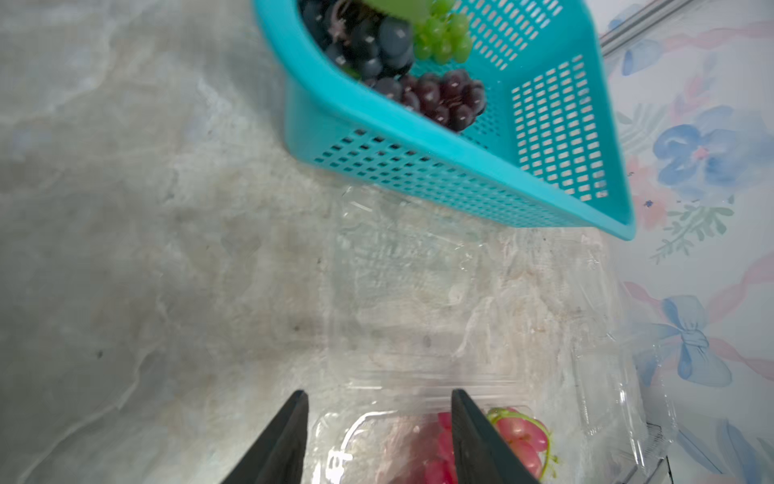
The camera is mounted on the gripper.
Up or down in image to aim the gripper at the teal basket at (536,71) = up
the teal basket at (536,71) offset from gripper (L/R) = right: 19.6cm
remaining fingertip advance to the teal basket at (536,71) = 33.6cm
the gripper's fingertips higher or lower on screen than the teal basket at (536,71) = lower
